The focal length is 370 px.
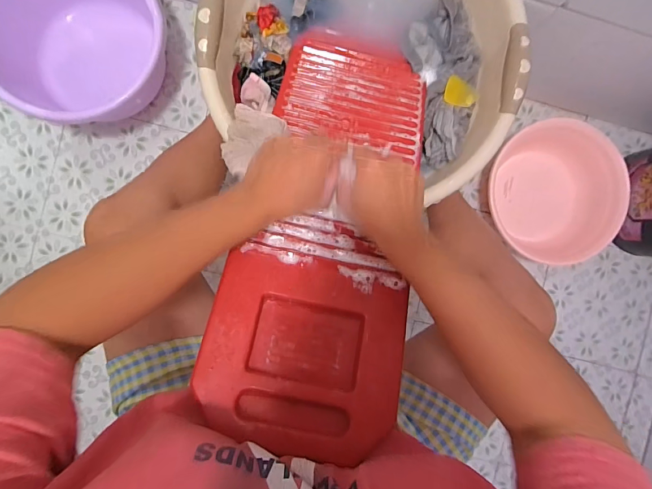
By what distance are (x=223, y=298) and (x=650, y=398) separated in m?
1.174

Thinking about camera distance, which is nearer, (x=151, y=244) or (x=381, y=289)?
(x=151, y=244)

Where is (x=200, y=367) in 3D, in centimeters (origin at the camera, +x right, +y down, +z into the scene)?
(-11.6, 11.5, 34.7)

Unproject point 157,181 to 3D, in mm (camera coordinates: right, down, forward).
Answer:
(-271, -101, 601)

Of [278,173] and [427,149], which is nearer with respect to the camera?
[278,173]

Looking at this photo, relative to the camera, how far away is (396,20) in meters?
0.551

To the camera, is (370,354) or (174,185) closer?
(370,354)

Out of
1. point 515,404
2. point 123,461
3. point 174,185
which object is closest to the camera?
point 123,461

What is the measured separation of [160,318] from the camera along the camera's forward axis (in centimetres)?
52.4

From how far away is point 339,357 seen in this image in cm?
37.7

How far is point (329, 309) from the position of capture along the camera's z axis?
391 millimetres

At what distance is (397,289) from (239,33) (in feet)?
1.362

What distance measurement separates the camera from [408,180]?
377mm

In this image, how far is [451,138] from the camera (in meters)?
0.506

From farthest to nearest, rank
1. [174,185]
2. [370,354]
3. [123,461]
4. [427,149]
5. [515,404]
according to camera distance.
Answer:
[174,185] → [427,149] → [370,354] → [515,404] → [123,461]

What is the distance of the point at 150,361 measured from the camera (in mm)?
492

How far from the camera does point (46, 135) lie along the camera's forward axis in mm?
855

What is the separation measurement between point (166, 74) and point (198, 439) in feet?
2.752

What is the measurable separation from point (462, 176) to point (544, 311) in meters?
0.250

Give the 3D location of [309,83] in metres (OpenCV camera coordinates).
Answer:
(-0.022, -0.215, 0.498)

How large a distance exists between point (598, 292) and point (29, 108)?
136.2 cm

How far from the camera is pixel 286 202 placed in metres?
0.380

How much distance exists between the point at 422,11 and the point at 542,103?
1.935 ft
